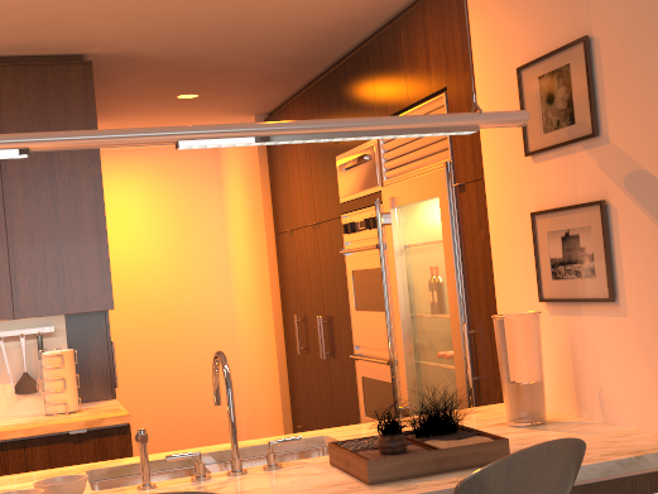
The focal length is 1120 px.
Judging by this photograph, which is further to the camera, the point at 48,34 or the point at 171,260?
the point at 171,260

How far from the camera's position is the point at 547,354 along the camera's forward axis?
369 centimetres

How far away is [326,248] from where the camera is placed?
21.4ft

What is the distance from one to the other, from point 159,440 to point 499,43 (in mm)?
6136

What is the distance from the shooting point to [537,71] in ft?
11.7

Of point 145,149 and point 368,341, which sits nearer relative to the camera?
point 368,341

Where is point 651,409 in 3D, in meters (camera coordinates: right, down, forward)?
(0.90, 0.46, 3.07)

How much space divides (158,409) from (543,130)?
6.27 meters

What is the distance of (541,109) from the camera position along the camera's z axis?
3.55 m

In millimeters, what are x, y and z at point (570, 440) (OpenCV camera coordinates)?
(526, 422, 2407)

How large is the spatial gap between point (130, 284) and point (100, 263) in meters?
3.86

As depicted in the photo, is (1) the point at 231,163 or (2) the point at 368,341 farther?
(1) the point at 231,163

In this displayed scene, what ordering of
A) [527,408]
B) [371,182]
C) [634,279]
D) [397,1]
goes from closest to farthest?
[634,279] → [527,408] → [397,1] → [371,182]

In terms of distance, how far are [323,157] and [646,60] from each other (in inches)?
141

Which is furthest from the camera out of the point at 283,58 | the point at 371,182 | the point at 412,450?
the point at 283,58

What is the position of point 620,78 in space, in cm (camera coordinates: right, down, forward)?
(82, -47, 308)

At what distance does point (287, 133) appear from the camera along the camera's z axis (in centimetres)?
315

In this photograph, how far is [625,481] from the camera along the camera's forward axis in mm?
2749

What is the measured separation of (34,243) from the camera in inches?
210

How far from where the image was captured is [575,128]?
10.9ft

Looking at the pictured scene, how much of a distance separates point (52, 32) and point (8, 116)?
566 mm

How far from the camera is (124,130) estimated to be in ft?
9.96

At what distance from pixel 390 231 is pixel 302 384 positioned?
7.95 feet
